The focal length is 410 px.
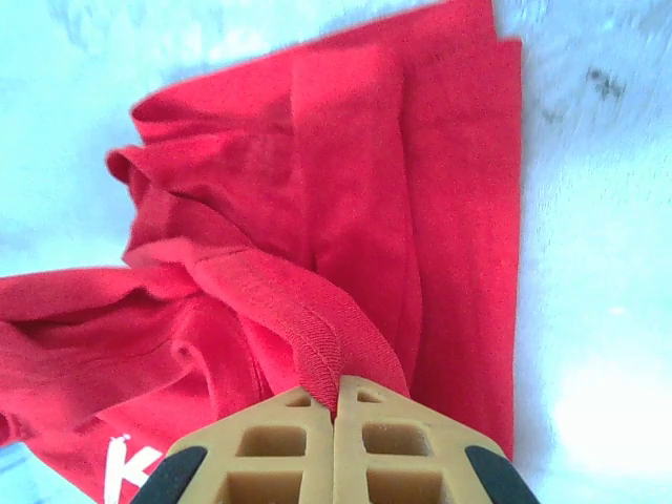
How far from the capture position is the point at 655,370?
0.436 ft

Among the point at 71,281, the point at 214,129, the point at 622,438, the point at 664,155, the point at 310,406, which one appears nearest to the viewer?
the point at 310,406

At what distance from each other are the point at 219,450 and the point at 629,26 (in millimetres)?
150

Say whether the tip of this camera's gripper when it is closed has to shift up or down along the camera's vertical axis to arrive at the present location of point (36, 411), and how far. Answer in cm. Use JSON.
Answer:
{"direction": "down", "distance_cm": 2.9}

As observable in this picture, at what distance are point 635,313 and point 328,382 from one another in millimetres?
110

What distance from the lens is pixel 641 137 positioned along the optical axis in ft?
0.40

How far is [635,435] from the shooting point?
14.0 centimetres

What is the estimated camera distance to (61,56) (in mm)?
292

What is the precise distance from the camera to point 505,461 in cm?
6.0

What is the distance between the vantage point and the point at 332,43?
16.9 centimetres

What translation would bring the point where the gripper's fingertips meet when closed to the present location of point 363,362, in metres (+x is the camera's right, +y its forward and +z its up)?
(0.007, 0.013, 0.005)

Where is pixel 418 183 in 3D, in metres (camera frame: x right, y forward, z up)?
(0.033, 0.159, 0.025)

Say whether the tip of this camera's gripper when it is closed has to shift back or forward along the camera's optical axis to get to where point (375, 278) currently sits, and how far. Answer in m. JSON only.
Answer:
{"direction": "forward", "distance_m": 0.070}

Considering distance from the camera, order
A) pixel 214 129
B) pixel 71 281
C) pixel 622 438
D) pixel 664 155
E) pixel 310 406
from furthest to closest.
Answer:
pixel 214 129
pixel 71 281
pixel 622 438
pixel 664 155
pixel 310 406

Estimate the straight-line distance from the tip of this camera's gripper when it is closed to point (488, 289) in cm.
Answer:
8.3

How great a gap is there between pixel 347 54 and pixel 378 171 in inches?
1.80

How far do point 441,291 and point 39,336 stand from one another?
165 mm

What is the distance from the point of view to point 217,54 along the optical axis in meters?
0.21

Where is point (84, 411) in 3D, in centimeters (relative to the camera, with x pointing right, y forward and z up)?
(-9.7, 16.0, -6.3)

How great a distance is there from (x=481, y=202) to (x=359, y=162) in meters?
0.05

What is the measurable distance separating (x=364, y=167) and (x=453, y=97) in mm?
40

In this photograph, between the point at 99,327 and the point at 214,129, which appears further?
the point at 214,129

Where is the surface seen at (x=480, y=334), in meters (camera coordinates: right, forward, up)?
(0.056, 0.157, -0.032)

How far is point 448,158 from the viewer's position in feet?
0.49

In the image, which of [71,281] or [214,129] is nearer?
[71,281]

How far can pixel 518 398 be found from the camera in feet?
0.53
